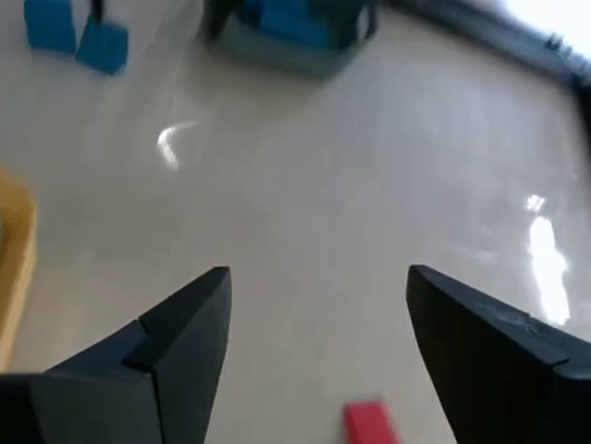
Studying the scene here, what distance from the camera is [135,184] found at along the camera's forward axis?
0.943ft

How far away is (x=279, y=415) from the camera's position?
0.841ft

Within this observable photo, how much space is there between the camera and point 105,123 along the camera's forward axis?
0.300 m

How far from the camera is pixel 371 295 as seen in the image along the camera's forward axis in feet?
1.028

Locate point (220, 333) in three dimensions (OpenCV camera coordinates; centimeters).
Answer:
(-1.6, 2.4, 8.8)

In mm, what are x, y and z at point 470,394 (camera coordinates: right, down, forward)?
(34, 33, 81)

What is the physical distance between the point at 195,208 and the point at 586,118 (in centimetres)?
51.6

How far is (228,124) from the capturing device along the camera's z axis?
0.338 m

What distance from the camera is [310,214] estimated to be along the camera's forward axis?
1.071ft

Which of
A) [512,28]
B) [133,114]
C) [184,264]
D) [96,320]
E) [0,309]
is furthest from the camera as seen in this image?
[512,28]

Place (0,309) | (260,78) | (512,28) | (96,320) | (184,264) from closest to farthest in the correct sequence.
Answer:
1. (0,309)
2. (96,320)
3. (184,264)
4. (260,78)
5. (512,28)

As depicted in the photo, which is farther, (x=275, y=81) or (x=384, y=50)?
(x=384, y=50)

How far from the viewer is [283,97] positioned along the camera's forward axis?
1.218ft

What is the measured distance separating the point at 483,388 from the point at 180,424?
0.178 ft

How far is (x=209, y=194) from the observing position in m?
0.304

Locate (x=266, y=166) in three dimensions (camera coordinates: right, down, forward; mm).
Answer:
(-23, -44, 332)

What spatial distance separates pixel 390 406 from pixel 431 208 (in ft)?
0.569

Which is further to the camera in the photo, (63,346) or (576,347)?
(63,346)

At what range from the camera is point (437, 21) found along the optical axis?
0.500 meters

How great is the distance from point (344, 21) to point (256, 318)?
301 millimetres

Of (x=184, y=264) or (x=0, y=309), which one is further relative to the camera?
(x=184, y=264)

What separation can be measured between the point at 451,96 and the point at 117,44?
341 millimetres

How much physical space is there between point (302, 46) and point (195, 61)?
9.3 cm
